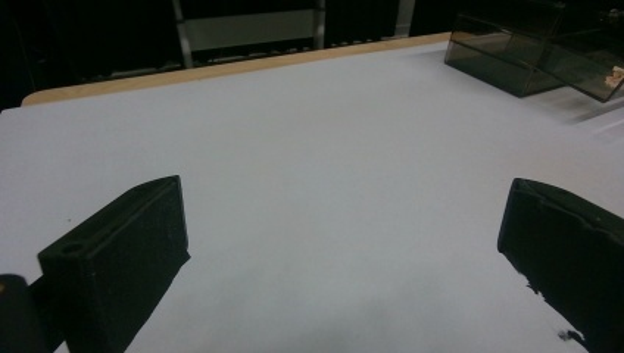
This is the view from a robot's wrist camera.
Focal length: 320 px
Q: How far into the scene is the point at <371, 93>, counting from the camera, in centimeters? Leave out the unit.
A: 39.0
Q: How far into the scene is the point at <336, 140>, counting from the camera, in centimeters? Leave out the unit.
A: 30.6
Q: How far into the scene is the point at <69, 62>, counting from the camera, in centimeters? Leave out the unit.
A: 127.1
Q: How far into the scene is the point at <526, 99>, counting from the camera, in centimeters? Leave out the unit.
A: 39.3
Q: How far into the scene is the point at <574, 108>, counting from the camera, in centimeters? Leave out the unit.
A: 37.8
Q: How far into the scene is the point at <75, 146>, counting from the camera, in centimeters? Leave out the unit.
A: 28.8
